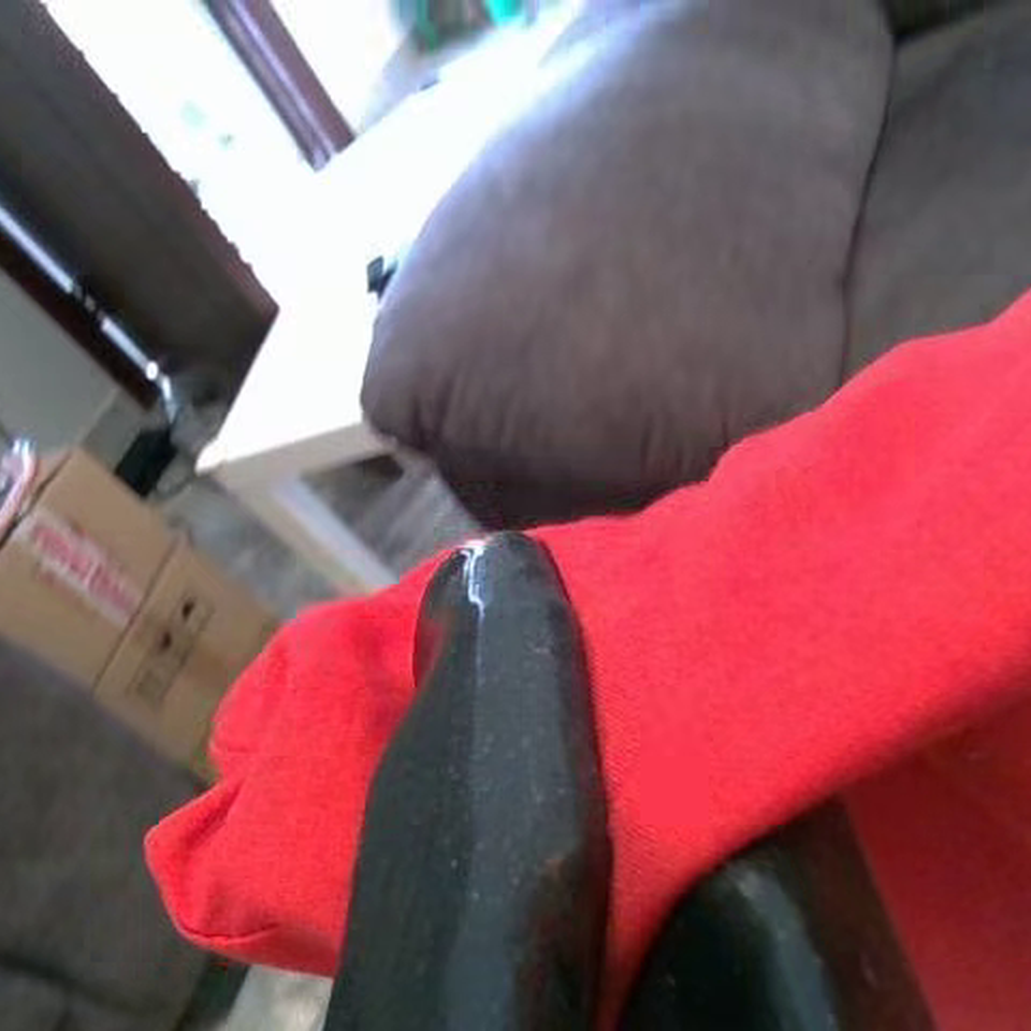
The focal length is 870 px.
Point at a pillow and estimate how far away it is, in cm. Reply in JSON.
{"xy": [615, 301], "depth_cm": 45.0}
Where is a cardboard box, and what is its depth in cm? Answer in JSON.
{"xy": [65, 585], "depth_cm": 100.1}
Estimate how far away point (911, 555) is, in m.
0.063
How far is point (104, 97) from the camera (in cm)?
100.9
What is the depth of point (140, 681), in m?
1.063
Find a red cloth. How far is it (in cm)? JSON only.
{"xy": [916, 606], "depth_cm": 6.0}
